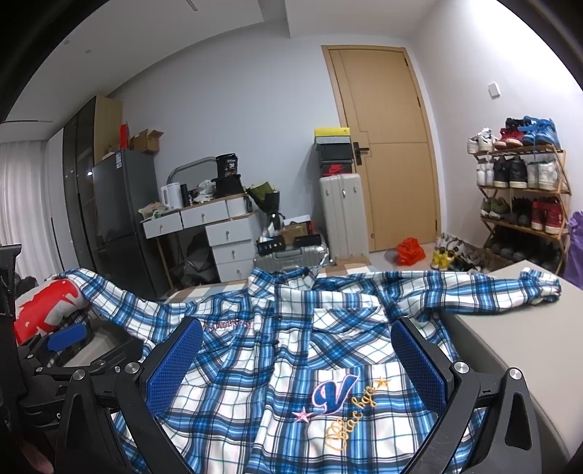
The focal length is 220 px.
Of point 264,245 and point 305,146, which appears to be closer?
point 264,245

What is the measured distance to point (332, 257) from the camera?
4.980ft

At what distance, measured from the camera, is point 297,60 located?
150.9cm

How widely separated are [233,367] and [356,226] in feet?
4.221

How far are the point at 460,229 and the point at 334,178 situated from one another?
1.261 meters

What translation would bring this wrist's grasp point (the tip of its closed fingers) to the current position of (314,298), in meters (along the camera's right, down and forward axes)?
(0.033, 0.052, 0.290)

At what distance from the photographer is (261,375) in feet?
0.959

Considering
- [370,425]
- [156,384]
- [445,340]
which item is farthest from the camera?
[445,340]

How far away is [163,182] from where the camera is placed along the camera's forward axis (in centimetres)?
183.0

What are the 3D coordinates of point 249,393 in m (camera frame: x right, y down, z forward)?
(-0.065, 0.197, 0.264)

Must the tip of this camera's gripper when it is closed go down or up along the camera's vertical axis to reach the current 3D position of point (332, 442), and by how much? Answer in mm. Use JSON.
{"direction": "down", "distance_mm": 170}

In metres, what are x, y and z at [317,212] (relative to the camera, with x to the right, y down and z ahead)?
(0.178, -0.328, 1.882)

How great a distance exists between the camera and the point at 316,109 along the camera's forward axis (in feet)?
5.388

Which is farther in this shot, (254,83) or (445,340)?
(254,83)

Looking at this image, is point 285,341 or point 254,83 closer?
point 285,341

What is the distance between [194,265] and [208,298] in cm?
127.5

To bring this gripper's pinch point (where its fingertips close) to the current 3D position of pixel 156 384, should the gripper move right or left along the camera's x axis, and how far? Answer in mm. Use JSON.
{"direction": "left", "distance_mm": 52}

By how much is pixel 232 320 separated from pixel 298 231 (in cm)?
105.5

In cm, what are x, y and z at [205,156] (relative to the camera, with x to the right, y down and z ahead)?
(-80.0, -84.1, 176.9)

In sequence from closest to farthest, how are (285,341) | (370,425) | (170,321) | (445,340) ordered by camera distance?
(370,425), (445,340), (285,341), (170,321)

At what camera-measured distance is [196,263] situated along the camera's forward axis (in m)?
1.695

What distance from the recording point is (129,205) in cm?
143.8

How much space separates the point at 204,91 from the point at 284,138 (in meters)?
0.942

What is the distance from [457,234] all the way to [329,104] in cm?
161.4

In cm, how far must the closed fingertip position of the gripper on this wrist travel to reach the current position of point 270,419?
17.0

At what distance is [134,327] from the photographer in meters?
0.358

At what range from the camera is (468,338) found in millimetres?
236
